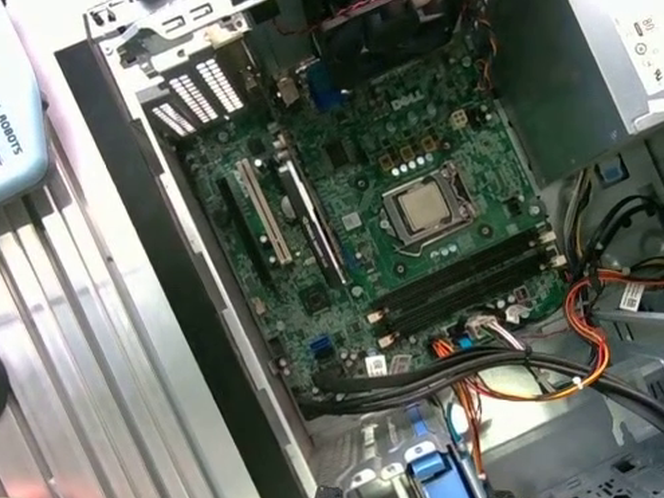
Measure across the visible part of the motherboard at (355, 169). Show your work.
Actual span ≈ 22.9 cm
Opposite edges: (312, 67), (429, 343)
Span in pixels = √((429 - 312)² + (343 - 67)²) = 300 px
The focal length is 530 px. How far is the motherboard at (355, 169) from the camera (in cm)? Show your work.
Depth = focal length × actual span / span in pixels = 530 × 22.9 / 300 = 40.5 cm
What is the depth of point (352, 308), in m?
0.43
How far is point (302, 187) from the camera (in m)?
0.35
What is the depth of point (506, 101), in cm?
42.9
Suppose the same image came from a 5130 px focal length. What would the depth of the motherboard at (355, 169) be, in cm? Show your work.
Depth = focal length × actual span / span in pixels = 5130 × 22.9 / 300 = 391.6 cm
